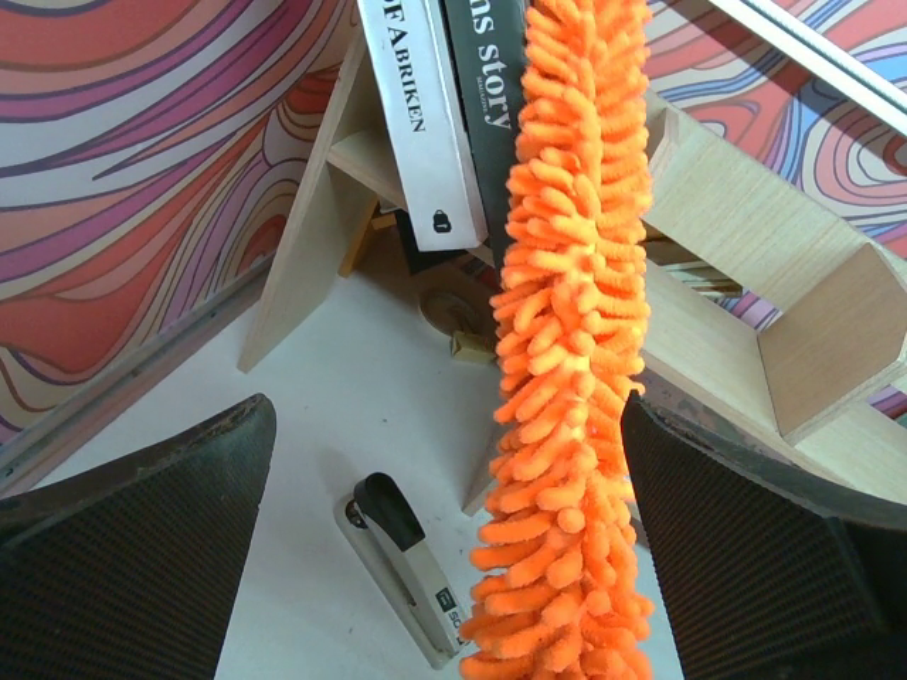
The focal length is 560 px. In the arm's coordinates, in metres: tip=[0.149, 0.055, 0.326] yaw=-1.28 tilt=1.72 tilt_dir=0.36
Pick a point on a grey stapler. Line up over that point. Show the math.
Grey stapler: pixel (376, 517)
Going straight down, the gripper lands: below the picture
Offset right in the picture ≈ 0.071 m
Offset up in the picture ≈ 0.133 m
Picture right, in the arm's axes = (cos(yaw), sin(yaw)) = (cos(-1.28), sin(-1.28)) = (0.287, -0.958)
Picture up, in the arm's axes = (-sin(yaw), cos(yaw)) = (0.958, 0.287)
Move = offset right × picture right + offset up × picture up = 0.071 × (0.287, -0.958) + 0.133 × (0.958, 0.287) = (0.148, -0.030) m
Target = tip + move = (0.149, 0.055) + (0.148, -0.030) = (0.297, 0.025) m
Length of the move = √(0.148² + (-0.030)²) = 0.151 m
Lined up before moving (within 0.02 m)? 0.151 ≥ 0.02, so no
